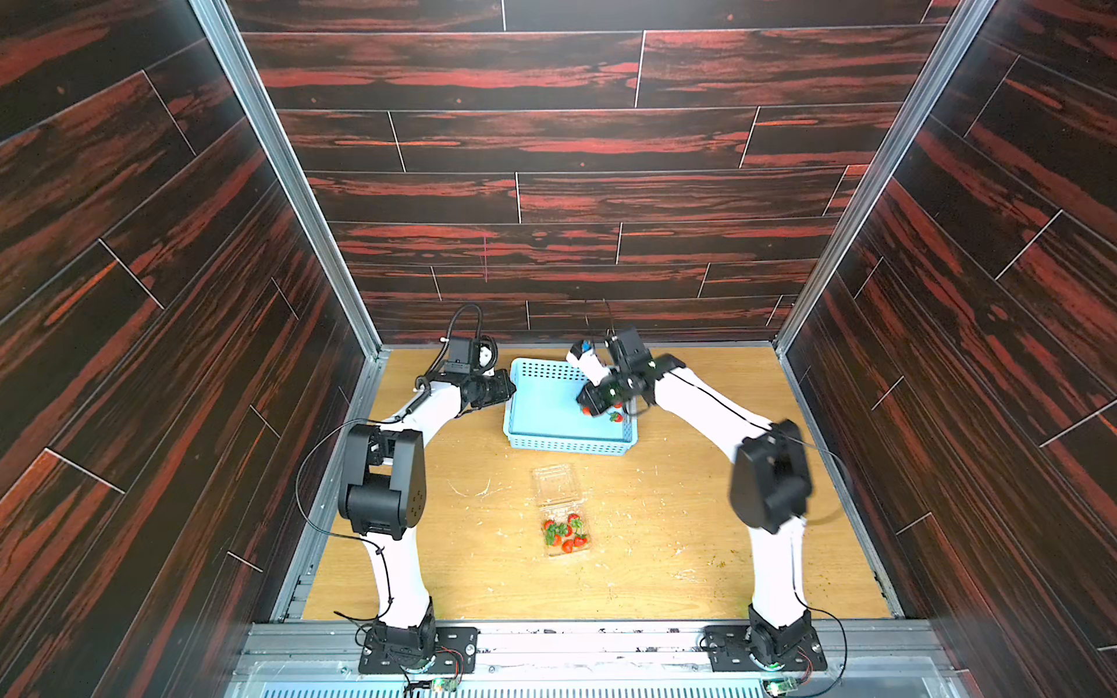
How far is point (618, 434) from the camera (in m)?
1.035
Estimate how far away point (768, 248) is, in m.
1.012
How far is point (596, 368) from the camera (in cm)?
84.7
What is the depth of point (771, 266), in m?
1.051
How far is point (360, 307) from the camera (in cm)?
114.5
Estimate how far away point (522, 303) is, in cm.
113.3
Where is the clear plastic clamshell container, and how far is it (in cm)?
(568, 530), 87.7 cm
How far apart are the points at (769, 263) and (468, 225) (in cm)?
72.8
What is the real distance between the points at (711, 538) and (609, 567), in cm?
21.9
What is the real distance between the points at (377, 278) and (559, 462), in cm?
64.7
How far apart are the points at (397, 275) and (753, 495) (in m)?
0.930
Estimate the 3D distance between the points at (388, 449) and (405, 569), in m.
0.172
